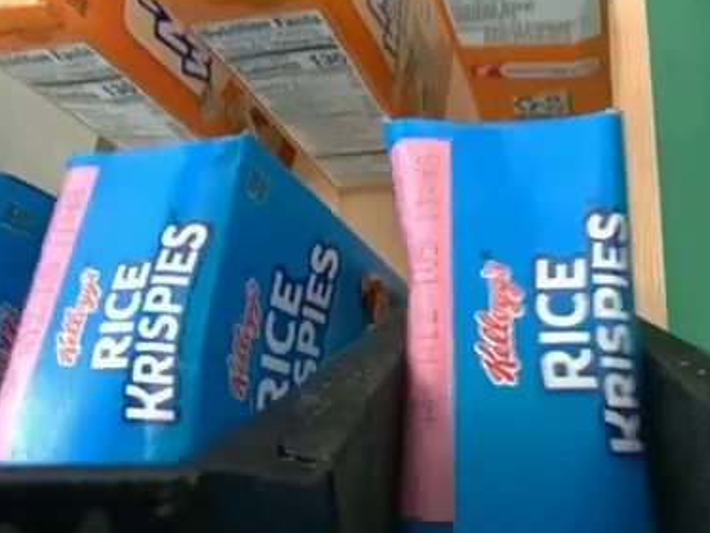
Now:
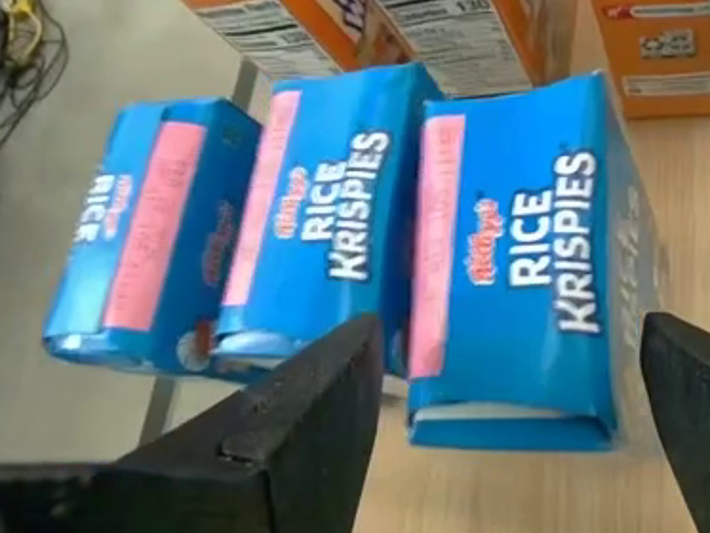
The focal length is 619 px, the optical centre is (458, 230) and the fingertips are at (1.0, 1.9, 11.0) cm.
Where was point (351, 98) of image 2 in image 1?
[163, 178]
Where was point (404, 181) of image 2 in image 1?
[225, 289]
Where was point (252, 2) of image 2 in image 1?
[59, 49]
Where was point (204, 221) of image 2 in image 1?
out of view
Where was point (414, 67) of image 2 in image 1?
[246, 139]
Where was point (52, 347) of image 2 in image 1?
out of view
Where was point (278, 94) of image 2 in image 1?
[73, 170]
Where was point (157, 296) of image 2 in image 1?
out of view
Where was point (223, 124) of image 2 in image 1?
[3, 204]
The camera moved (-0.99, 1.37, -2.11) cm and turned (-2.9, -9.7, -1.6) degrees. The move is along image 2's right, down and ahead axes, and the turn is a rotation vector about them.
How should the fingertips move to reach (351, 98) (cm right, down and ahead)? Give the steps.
Same point in image 1: (163, 178)
Lens distortion: small
Corrected for the turn = (163, 178) rotated by (2.9, 9.7, 1.6) degrees = (284, 144)
Parallax in x = 284 − 351 = -67 px
Pixels from centre = 284 − 458 = -174 px
Depth = (focal length × move right − pixels from centre × move ahead) ÷ parallax = (619 × (-0.99) − (-174) × (-2.11)) ÷ (-67) = (-612.81 − 367.14) ÷ (-67) = -979.95 ÷ (-67) = 14.6 cm
Right of the camera = (x − centre x) × depth ÷ focal length = (351 − 458) × 14.6 ÷ 619 = -2.5 cm
Down from the camera = (y − centre y) × depth ÷ focal length = (98 − 230) × 14.6 ÷ 619 = -3.1 cm
Offset = (right, down, depth) − fingertips = (-2.5, -3.1, 14.6) − (1.0, 1.9, 11.0) = (-3.5, -5.0, 3.6) cm
Would closing now pinch that exact spot? no
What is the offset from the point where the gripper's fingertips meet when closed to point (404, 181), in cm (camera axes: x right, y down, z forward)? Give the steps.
Same point in image 1: (225, 289)
Lens distortion: small
Corrected for the turn = (225, 289) rotated by (2.9, 9.7, 1.6) degrees = (338, 251)
Parallax in y = 251 − 181 = 70 px
Pixels from centre = 251 − 230 = 21 px
Depth = (focal length × move down − pixels from centre × move ahead) ÷ parallax = (619 × 1.37 − 21 × (-2.11)) ÷ 70 = (848.03 − (-44.31)) ÷ 70 = 892.34 ÷ 70 = 12.7 cm
Right of the camera = (x − centre x) × depth ÷ focal length = (404 − 458) × 12.7 ÷ 619 = -1.1 cm
Down from the camera = (y − centre y) × depth ÷ focal length = (181 − 230) × 12.7 ÷ 619 = -1.0 cm
Offset = (right, down, depth) − fingertips = (-1.1, -1.0, 12.7) − (1.0, 1.9, 11.0) = (-2.1, -2.9, 1.7) cm
Would closing now pinch that exact spot? no
